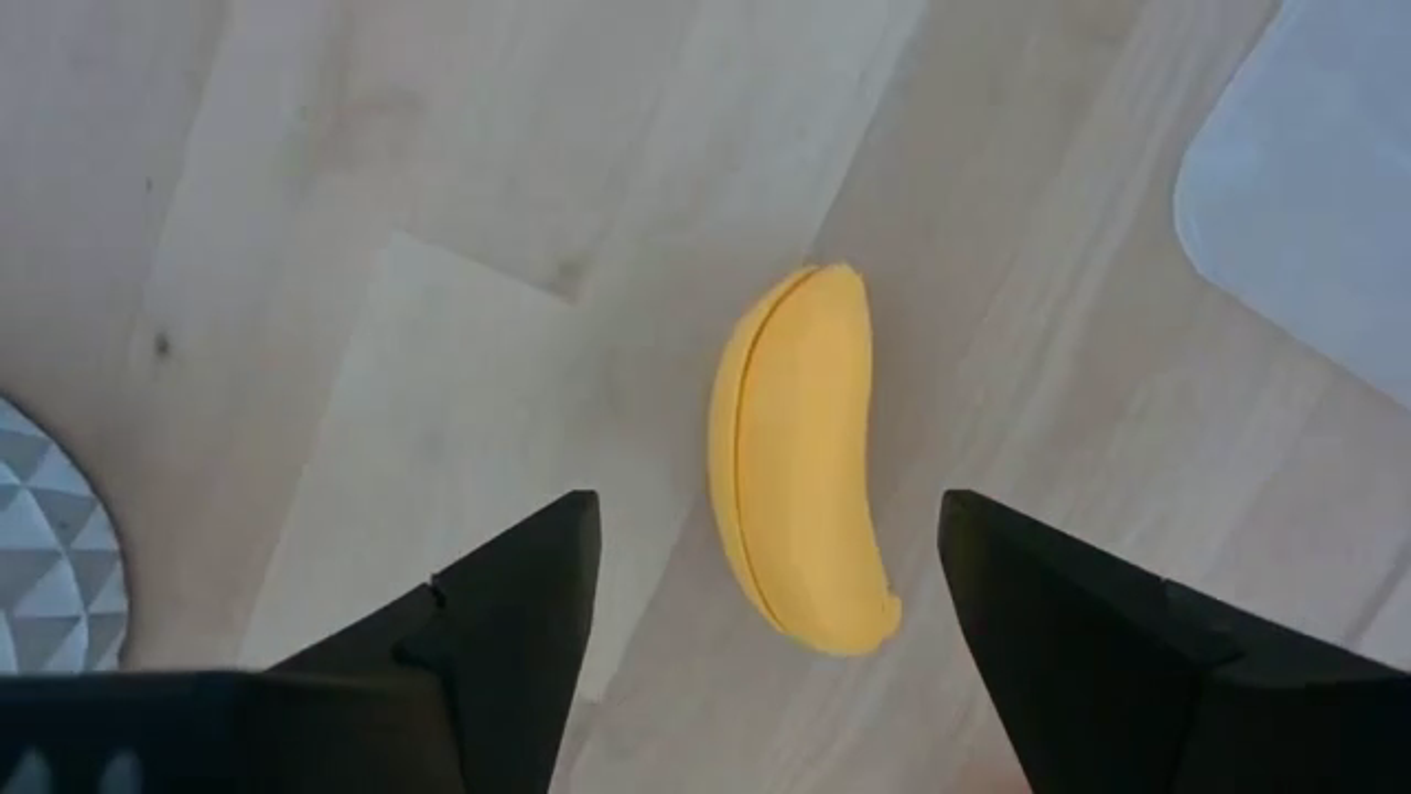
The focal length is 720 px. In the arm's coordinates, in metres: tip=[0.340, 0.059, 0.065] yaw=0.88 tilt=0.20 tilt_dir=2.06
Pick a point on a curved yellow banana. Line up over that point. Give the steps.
Curved yellow banana: pixel (790, 395)
Going straight down, the gripper lands at: (745, 464)
Offset right in the picture ≈ 0.009 m
Offset up in the picture ≈ 0.015 m
Picture right, in the arm's axes = (cos(yaw), sin(yaw)) = (cos(0.88), sin(0.88)) = (0.637, 0.771)
Picture up, in the arm's axes = (-sin(yaw), cos(yaw)) = (-0.771, 0.637)
Move = offset right * picture right + offset up * picture up = 0.009 * (0.637, 0.771) + 0.015 * (-0.771, 0.637) = (-0.006, 0.016) m
Target = tip + move = (0.340, 0.059) + (-0.006, 0.016) = (0.334, 0.075) m
Distance to move = sqrt((-0.006)^2 + 0.016^2) = 0.017 m
Already lined up (within 0.02 m)? 0.017 < 0.02, so yes
